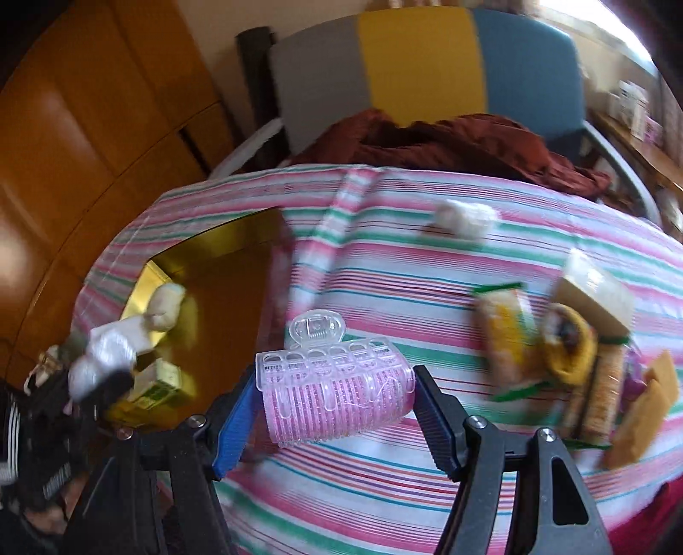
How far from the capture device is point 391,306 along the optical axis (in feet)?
0.81

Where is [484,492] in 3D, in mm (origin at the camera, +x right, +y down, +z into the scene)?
(36, 48, 43)

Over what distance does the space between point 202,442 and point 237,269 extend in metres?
0.30

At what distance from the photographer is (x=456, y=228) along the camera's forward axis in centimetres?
26.2

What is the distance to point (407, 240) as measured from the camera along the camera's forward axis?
0.950ft

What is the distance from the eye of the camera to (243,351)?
264 mm

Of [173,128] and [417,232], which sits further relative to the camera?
[173,128]

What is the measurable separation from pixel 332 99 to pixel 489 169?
0.67 meters

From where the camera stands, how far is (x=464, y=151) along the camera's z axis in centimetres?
38.1

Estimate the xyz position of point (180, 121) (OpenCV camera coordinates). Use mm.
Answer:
(-740, -840, 870)

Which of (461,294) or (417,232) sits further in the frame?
(417,232)

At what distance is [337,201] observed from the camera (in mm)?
363

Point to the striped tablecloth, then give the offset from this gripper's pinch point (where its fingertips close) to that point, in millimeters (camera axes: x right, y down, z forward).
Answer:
(384,483), offset (36, 104, 31)

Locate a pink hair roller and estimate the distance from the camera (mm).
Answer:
(337, 397), 98 mm

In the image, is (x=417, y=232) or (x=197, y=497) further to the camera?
(x=417, y=232)

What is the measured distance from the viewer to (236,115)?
1144mm

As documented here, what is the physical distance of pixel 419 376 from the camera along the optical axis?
0.334ft

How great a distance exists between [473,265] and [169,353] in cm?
38.6

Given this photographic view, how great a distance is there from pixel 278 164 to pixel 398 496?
3.887ft
